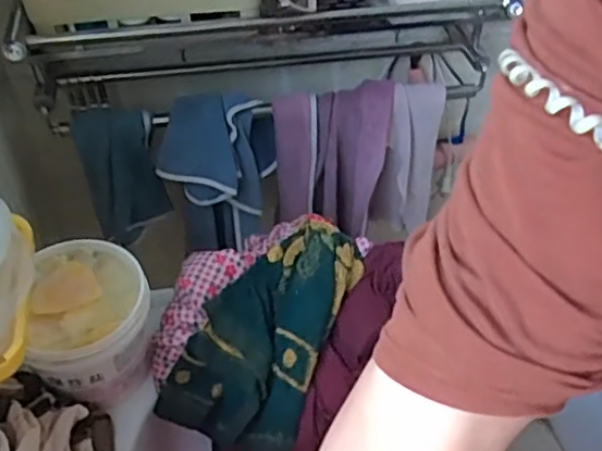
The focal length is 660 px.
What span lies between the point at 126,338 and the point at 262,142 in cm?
35.5

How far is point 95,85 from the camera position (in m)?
0.822

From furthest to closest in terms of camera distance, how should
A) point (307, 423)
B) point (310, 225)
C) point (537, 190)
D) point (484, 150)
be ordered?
point (310, 225) > point (307, 423) > point (484, 150) > point (537, 190)

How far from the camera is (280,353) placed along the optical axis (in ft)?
2.002

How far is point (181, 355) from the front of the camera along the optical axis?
2.068 feet

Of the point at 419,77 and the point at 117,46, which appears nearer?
the point at 117,46

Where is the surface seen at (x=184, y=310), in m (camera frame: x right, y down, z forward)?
(-0.113, 0.082, 0.646)

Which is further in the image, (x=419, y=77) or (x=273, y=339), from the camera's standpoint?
(x=419, y=77)

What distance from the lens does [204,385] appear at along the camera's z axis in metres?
0.638

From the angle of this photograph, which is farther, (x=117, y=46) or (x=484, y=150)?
(x=117, y=46)

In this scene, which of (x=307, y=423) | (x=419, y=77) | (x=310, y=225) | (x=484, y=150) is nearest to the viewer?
(x=484, y=150)

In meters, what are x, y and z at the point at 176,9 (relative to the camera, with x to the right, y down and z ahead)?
(-0.135, -0.236, 0.717)

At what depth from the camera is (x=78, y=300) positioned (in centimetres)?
59.0

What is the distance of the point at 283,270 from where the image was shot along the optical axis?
64.6cm

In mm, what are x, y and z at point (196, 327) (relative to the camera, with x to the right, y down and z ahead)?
(-100, 98, 639)

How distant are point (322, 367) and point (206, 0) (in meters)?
0.409

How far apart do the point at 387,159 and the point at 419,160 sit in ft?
0.153

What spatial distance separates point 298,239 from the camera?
663 millimetres

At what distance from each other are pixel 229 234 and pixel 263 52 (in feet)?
0.812

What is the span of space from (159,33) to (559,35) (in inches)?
21.91

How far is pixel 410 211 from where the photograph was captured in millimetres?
908

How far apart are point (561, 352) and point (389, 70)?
727mm

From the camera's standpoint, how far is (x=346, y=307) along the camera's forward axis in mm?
640
